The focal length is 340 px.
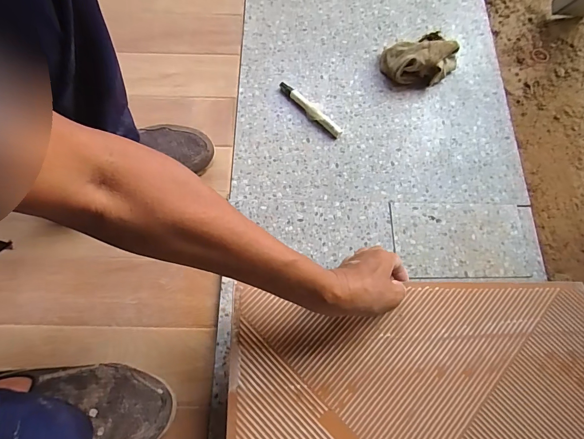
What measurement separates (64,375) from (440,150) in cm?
64.9

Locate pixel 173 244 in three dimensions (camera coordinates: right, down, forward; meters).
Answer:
(-0.107, 0.022, 0.310)

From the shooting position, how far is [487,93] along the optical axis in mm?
647

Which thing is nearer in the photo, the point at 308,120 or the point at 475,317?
the point at 475,317

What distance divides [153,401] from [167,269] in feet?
0.588

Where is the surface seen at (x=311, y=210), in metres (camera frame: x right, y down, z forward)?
(0.031, -0.014, 0.554)

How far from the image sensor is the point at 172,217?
0.968 feet

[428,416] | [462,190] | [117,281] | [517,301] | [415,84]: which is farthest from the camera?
[415,84]

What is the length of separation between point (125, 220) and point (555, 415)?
55.5 cm

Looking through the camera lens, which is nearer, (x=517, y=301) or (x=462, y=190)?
(x=517, y=301)

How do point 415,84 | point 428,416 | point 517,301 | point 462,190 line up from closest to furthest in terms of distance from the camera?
point 428,416
point 517,301
point 462,190
point 415,84

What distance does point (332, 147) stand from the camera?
1.970 feet

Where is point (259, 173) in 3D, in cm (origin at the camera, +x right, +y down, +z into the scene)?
(-5.4, -7.7, 58.1)

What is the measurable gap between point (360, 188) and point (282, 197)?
0.433ft

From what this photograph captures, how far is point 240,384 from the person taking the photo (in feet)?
1.343

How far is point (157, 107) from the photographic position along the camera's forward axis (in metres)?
0.626

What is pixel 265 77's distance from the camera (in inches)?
25.52

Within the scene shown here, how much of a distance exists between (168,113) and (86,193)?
1.333ft

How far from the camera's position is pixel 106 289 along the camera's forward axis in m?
0.516

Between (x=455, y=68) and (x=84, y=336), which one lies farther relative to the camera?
(x=455, y=68)

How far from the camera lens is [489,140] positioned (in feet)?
2.015

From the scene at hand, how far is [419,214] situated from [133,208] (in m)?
0.430

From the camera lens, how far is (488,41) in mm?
693
